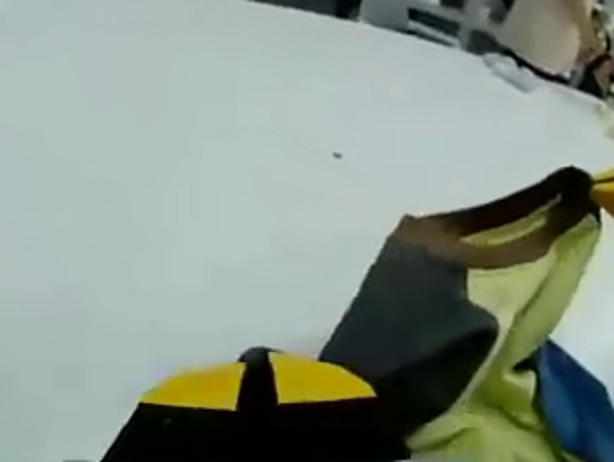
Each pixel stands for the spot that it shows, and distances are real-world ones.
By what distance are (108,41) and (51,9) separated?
0.22m

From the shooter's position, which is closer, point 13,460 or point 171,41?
point 13,460

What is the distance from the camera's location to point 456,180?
55.7 centimetres

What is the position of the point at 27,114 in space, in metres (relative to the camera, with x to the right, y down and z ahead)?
(-0.290, -0.113, 0.369)

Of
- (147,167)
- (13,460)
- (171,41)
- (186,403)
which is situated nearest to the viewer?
(186,403)

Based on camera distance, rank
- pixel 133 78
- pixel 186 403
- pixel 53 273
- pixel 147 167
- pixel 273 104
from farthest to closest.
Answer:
pixel 273 104 → pixel 133 78 → pixel 147 167 → pixel 53 273 → pixel 186 403

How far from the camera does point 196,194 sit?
0.37 metres

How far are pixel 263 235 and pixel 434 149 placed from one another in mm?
367

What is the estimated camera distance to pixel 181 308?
273mm

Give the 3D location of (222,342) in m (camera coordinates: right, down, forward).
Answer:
(-0.051, 0.071, 0.263)

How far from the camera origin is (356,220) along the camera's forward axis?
414 millimetres

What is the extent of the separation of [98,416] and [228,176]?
0.856 ft

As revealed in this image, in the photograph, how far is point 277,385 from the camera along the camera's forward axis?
0.300ft

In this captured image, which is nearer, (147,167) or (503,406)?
(503,406)

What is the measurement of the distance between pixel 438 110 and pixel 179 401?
30.90 inches

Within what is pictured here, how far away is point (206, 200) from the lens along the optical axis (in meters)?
0.36

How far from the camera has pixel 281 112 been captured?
0.55 meters

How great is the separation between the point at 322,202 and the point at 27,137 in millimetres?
295

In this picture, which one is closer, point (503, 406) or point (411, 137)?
point (503, 406)

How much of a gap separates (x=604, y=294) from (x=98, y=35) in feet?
2.75

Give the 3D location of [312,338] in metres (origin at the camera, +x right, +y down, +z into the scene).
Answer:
(0.004, 0.074, 0.289)

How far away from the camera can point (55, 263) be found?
0.26 metres

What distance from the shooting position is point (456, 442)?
0.24 metres
